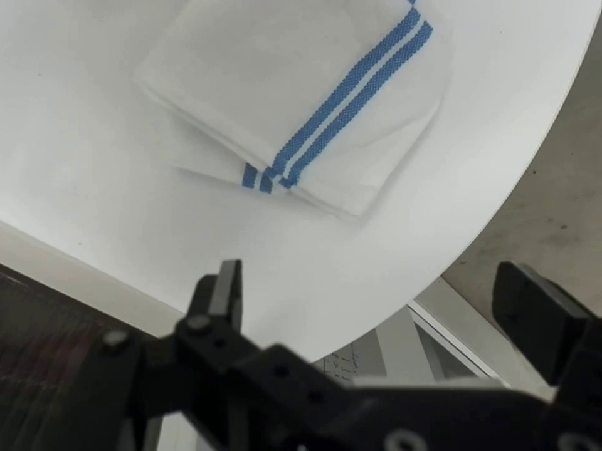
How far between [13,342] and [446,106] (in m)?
0.391

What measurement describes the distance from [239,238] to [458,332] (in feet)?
2.942

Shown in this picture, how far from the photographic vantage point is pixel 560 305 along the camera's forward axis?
0.133 metres

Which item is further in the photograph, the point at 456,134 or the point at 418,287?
the point at 418,287

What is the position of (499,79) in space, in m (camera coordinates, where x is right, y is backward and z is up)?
(0.148, -0.352, 0.109)

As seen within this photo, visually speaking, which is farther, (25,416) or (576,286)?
(576,286)

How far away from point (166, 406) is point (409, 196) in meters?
0.328

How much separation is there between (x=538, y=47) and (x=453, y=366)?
89.9cm

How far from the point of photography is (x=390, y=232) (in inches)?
16.75

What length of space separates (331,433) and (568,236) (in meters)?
1.477

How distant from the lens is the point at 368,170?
378 mm

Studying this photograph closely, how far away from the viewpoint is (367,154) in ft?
1.209

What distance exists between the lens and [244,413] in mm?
95

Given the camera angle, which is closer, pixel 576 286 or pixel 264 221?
pixel 264 221

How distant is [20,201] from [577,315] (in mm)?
440

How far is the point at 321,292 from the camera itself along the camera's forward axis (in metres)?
0.470

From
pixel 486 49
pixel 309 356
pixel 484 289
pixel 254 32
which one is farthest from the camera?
pixel 484 289

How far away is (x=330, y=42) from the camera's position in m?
0.316

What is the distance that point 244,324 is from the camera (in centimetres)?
49.9

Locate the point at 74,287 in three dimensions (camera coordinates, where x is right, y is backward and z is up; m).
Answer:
(-0.213, -0.424, -0.058)

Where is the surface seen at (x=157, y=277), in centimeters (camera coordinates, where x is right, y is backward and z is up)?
(-14.7, -46.4, -5.4)

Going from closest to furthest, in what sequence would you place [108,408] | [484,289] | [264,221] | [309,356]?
[108,408] → [264,221] → [309,356] → [484,289]

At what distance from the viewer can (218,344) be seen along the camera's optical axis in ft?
0.348
